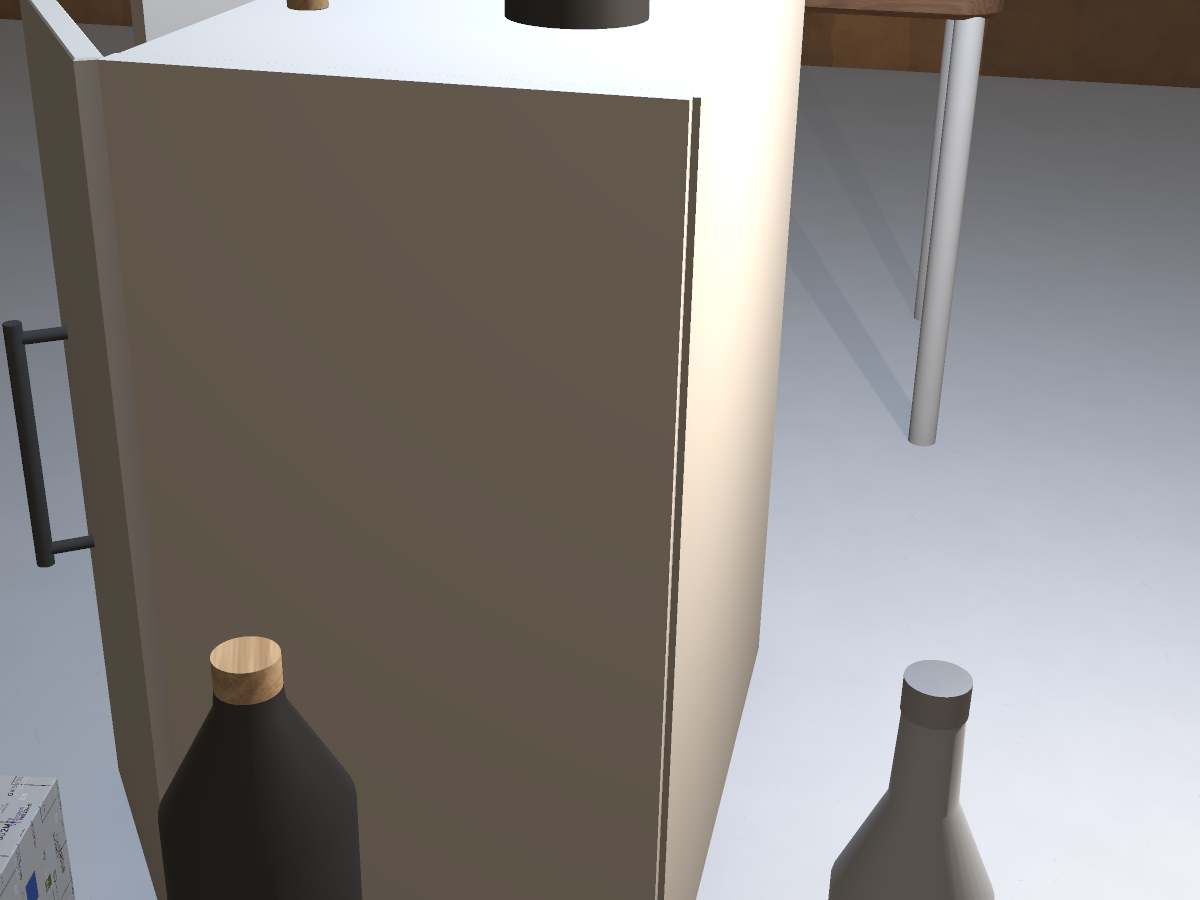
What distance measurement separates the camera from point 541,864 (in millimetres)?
850

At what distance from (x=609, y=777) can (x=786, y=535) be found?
2.230ft

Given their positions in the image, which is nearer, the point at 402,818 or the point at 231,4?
the point at 402,818

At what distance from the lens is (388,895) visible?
0.882 meters

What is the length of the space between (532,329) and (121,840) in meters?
0.539

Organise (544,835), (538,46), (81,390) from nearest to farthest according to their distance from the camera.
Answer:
(538,46) → (544,835) → (81,390)

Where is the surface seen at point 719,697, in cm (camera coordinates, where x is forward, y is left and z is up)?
(102.5, -7.6, -15.8)

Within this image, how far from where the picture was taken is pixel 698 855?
100.3cm

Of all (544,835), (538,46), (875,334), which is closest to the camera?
(538,46)

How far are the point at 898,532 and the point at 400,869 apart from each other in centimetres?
73.4

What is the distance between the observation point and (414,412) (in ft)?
2.478

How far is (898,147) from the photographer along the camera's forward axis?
109.99 inches

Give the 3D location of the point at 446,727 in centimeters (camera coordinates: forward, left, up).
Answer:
(82.6, 7.9, -14.3)

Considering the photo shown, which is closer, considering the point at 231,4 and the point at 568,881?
the point at 568,881

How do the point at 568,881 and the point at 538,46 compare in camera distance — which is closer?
the point at 538,46

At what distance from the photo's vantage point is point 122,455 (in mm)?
803

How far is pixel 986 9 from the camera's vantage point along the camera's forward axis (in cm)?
147.1

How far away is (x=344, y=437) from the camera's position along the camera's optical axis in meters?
0.769

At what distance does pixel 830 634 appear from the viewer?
1314mm

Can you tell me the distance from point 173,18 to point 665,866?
59.3 cm

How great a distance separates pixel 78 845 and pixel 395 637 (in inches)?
14.92

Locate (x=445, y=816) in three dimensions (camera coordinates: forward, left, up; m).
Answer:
(0.851, 0.082, -0.194)

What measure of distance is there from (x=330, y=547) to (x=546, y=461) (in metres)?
0.126
